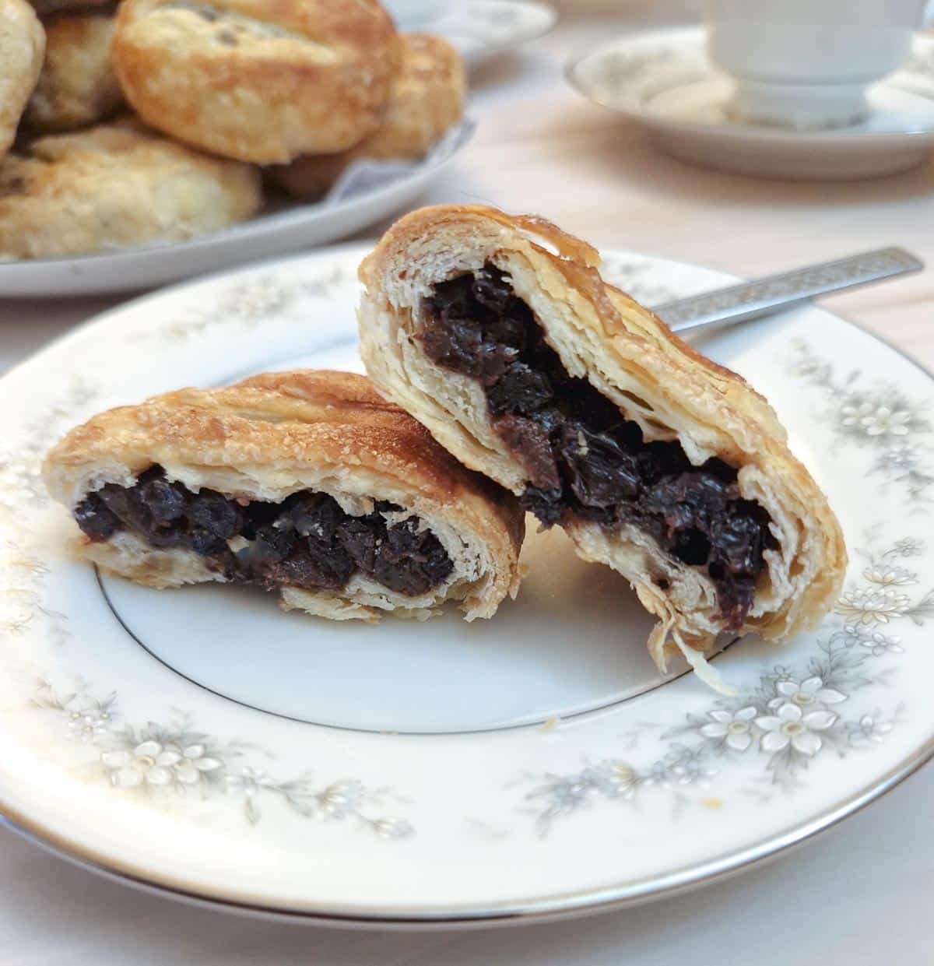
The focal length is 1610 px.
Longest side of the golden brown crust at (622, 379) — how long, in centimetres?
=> 8.3cm
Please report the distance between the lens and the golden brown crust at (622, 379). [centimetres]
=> 23.1cm
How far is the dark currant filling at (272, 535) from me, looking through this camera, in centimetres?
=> 25.2cm
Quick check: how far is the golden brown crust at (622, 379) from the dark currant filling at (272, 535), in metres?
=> 0.062m
